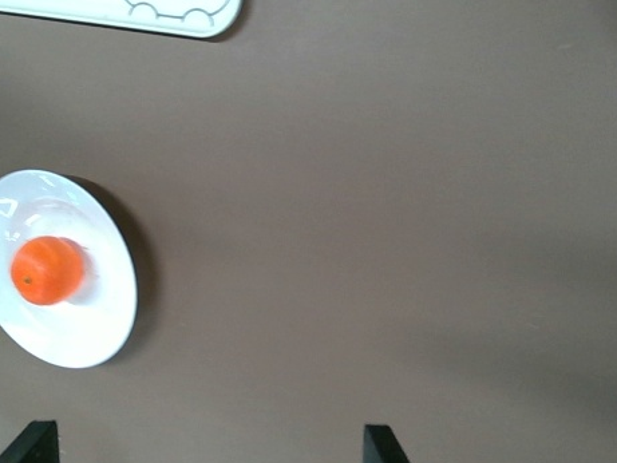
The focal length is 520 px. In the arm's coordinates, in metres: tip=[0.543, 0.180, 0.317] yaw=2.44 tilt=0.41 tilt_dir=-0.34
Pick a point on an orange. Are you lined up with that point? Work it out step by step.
Orange: at (48, 272)
Where the gripper would land: (372, 228)
Offset right in the picture ≈ -0.316 m
Offset up in the picture ≈ -0.057 m
Picture right, in the arm's axes = (cos(yaw), sin(yaw)) = (cos(2.44), sin(2.44)) = (-0.764, 0.645)
Picture up, in the arm's axes = (-sin(yaw), cos(yaw)) = (-0.645, -0.764)
Move = offset right × picture right + offset up × picture up = -0.316 × (-0.764, 0.645) + (-0.057) × (-0.645, -0.764) = (0.278, -0.160) m
New position = tip + move = (0.543, 0.180) + (0.278, -0.160) = (0.821, 0.020) m
Length of the move = √(0.278² + (-0.160)²) = 0.321 m
Lined up (within 0.02 m)? 0.321 ≥ 0.02, so no
